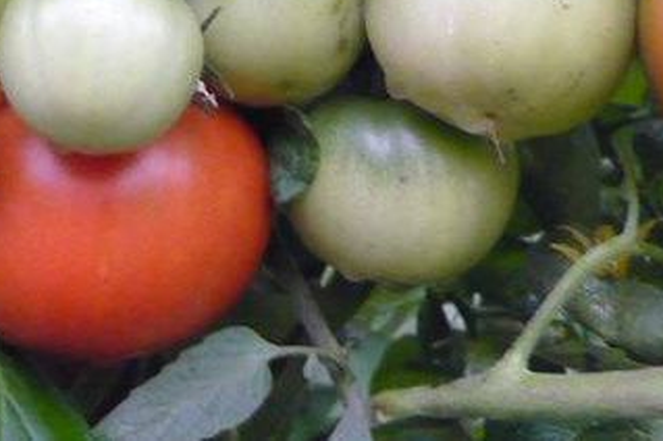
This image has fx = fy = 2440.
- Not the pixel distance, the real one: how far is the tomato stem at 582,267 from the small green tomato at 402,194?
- They're about 43 millimeters apart.
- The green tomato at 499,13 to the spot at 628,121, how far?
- Around 110 millimeters, point to point.
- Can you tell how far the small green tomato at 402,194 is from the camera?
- Somewhere near 532 millimeters.
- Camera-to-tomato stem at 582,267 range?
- The camera is 532 millimeters from the tomato stem at 582,267.
